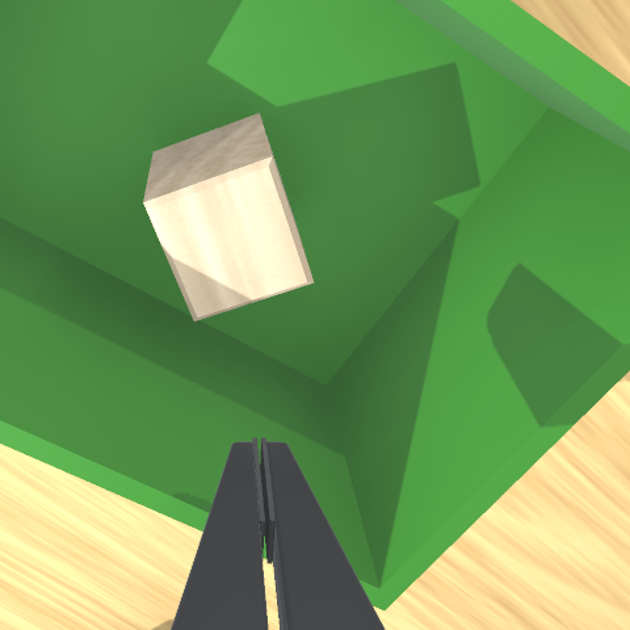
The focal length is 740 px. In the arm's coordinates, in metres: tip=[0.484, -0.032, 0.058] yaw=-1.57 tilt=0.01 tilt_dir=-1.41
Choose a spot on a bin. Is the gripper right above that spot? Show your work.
Bin: pixel (61, 305)
Going straight down, the gripper lands at: (237, 263)
Error right in the picture ≈ -0.048 m
Error up in the picture ≈ 0.002 m
Picture right, in the arm's axes = (cos(yaw), sin(yaw)) = (cos(-1.57), sin(-1.57)) = (0.001, -1.000)
Picture up, in the arm's axes = (-sin(yaw), cos(yaw)) = (1.000, 0.001)
Move = error right × picture right + error up × picture up = -0.048 × (0.001, -1.000) + 0.002 × (1.000, 0.001) = (0.002, 0.048) m
Target = tip + move = (0.484, -0.032) + (0.002, 0.048) = (0.486, 0.016) m
Distance to move = √(0.002² + 0.048²) = 0.048 m
Lined up (within 0.02 m)? 0.048 ≥ 0.02, so no
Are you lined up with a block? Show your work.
Block: pixel (225, 219)
Going straight down, the gripper lands at: (237, 263)
Error right in the picture ≈ -0.006 m
Error up in the picture ≈ 0.031 m
Picture right, in the arm's axes = (cos(yaw), sin(yaw)) = (cos(-1.57), sin(-1.57)) = (0.001, -1.000)
Picture up, in the arm's axes = (-sin(yaw), cos(yaw)) = (1.000, 0.001)
Move = error right × picture right + error up × picture up = -0.006 × (0.001, -1.000) + 0.031 × (1.000, 0.001) = (0.031, 0.006) m
Target = tip + move = (0.484, -0.032) + (0.031, 0.006) = (0.515, -0.026) m
Distance to move = √(0.031² + 0.006²) = 0.032 m
Lined up (within 0.02 m)? 0.032 ≥ 0.02, so no
